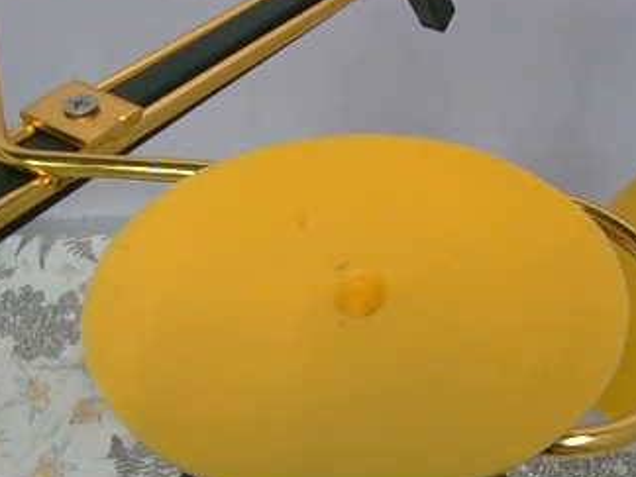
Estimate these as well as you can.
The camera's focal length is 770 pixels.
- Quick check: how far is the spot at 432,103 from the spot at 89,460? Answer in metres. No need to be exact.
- 0.31 metres
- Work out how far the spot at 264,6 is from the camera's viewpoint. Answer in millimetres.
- 202 millimetres
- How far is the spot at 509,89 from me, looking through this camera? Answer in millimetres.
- 508 millimetres
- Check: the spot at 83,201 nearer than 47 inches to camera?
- Yep
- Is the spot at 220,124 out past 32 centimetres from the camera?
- Yep
